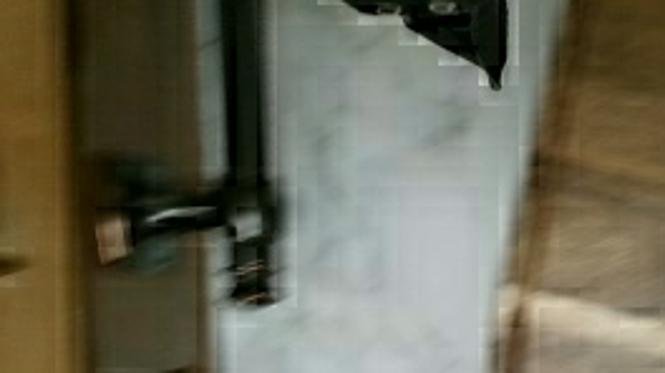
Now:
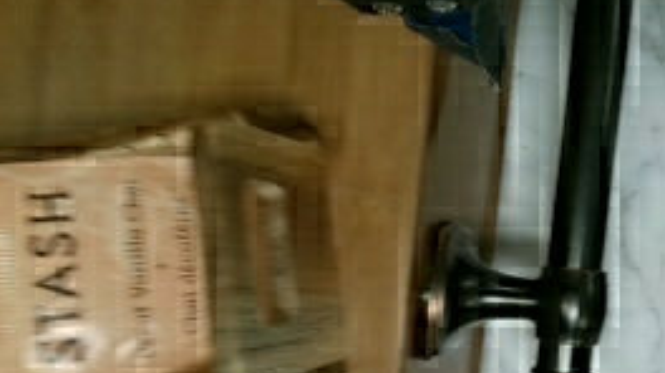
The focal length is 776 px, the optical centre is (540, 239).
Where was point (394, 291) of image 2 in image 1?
[55, 196]
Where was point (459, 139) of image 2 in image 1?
[128, 78]
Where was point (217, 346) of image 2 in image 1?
out of view
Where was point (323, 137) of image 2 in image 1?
out of view
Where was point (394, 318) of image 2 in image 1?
[58, 220]
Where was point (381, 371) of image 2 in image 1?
[52, 268]
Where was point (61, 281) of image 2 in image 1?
out of view
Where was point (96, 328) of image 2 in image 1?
out of view
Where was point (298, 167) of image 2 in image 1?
out of view
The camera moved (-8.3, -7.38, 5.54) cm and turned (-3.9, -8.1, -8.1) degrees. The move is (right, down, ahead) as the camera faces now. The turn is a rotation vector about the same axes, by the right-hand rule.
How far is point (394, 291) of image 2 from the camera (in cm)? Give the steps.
Match in image 1: (55, 196)
Lens distortion: small
Without the rotation = (55, 196) rotated by (3.9, 8.1, 8.1) degrees = (206, 91)
Disparity in y = 91 - 291 = -200 px
Pixels from centre = 91 - 239 = -148 px
Depth = (focal length * move down - pixels from centre * move ahead) / disparity = (776 * (-7.38) - (-148) * 5.54) / (-200) = (-5726.88 - (-819.92)) / (-200) = -4906.96 / (-200) = 24.5 cm
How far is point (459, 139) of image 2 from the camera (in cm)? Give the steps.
Match in image 1: (128, 78)
Lens distortion: small
Without the rotation = (128, 78) rotated by (3.9, 8.1, 8.1) degrees = (282, -14)
Disparity in x = 282 - 459 = -177 px
Pixels from centre = 282 - 540 = -258 px
Depth = (focal length * move right - pixels from centre * move ahead) / disparity = (776 * (-8.3) - (-258) * 5.54) / (-177) = (-6440.8 - (-1429.32)) / (-177) = -5011.48 / (-177) = 28.3 cm
